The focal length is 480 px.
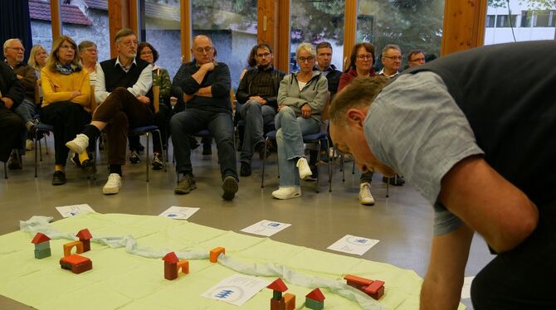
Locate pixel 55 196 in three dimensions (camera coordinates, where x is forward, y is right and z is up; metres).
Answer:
(3.36, -1.57, -0.30)

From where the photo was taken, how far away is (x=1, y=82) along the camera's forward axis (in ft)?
13.5

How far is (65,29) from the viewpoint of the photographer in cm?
757

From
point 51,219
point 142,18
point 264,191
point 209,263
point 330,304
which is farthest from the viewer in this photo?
point 142,18

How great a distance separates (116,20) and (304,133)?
4.38 m

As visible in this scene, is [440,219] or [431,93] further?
[440,219]

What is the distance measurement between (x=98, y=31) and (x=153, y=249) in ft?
20.1

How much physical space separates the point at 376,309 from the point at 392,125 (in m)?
1.07

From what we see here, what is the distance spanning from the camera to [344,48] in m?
5.53

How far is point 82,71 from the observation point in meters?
4.15

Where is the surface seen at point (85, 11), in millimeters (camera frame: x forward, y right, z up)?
(7500, -3039, 2268)

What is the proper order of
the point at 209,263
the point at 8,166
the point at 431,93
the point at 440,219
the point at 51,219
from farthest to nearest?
the point at 8,166 > the point at 51,219 > the point at 209,263 > the point at 440,219 > the point at 431,93

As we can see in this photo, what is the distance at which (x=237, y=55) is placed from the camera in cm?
656

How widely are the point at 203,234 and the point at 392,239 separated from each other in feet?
3.32

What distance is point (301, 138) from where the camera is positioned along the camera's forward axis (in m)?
3.56

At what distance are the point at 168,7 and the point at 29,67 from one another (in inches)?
94.2

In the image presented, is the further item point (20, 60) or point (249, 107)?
point (20, 60)

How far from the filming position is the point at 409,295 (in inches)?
72.3

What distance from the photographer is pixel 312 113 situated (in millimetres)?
3770

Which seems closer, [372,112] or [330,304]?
[372,112]

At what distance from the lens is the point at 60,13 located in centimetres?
748

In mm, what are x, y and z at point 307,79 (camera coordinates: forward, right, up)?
(3959, 245, 631)

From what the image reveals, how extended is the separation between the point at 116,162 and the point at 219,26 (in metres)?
3.44
